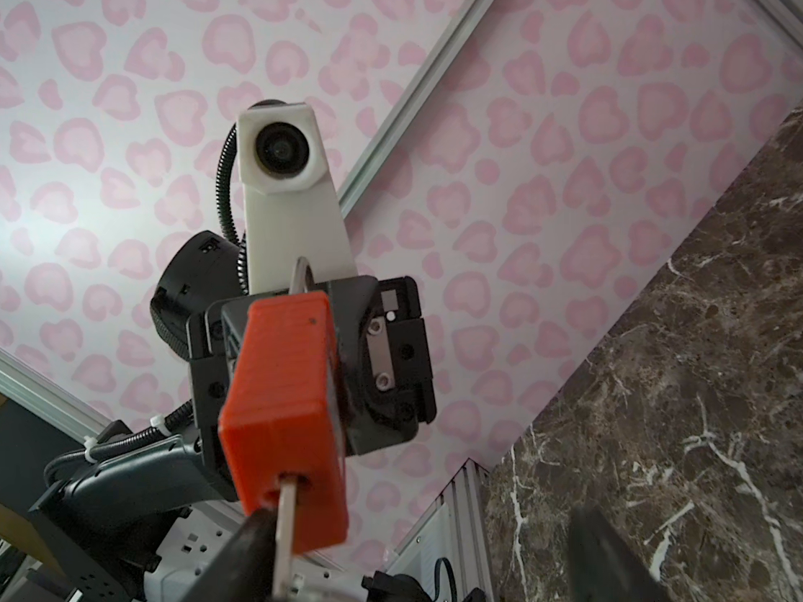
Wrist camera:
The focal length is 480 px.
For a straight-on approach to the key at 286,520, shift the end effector 25 millimeters to the left and 4 millimeters up.
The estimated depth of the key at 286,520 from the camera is 93 millimeters.
